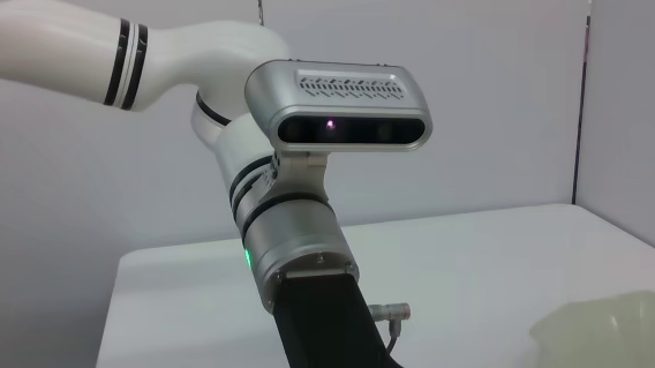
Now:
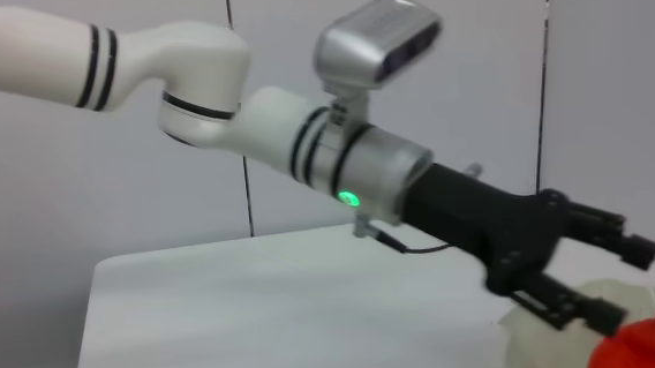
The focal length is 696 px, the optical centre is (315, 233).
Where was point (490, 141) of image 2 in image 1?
[525, 143]
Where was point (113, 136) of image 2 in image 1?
[141, 132]
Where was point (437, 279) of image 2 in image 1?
[465, 285]
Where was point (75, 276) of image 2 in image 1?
[100, 271]
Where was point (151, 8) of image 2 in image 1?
[181, 3]
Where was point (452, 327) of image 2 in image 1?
[479, 335]
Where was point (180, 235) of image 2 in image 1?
[205, 233]
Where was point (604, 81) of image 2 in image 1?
[646, 83]
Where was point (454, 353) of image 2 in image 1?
[480, 363]
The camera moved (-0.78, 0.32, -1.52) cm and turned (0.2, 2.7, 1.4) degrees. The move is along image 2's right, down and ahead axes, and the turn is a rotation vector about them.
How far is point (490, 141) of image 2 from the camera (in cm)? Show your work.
In image 1: (525, 143)
Lens distortion: small
Corrected for the turn = (525, 143) rotated by (-0.2, -2.7, -1.4) degrees = (487, 142)
Shift in x = 487 − 490 = -3 px, too small to triangulate
Depth by eye ≈ 93.3 cm
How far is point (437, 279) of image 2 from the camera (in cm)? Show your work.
In image 1: (465, 285)
Lens distortion: small
Corrected for the turn = (465, 285) rotated by (-0.2, -2.7, -1.4) degrees = (432, 284)
Shift in x = 432 − 437 = -5 px, too small to triangulate
Depth by eye ≈ 74.1 cm
